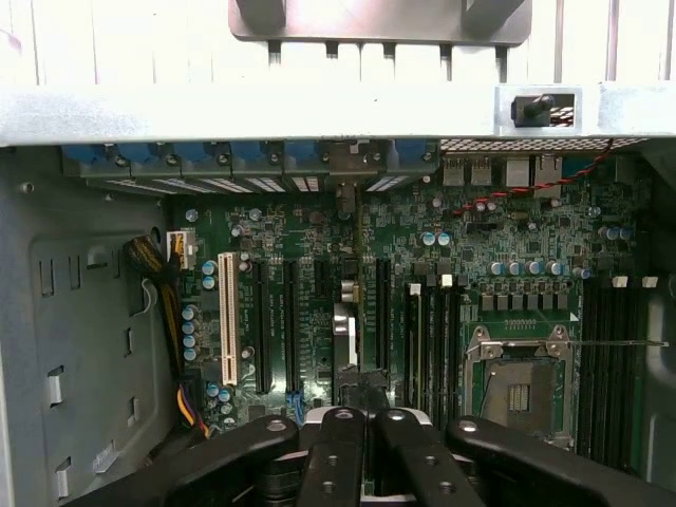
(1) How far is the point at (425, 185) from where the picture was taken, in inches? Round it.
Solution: about 11 in
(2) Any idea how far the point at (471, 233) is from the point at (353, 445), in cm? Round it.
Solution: about 21 cm
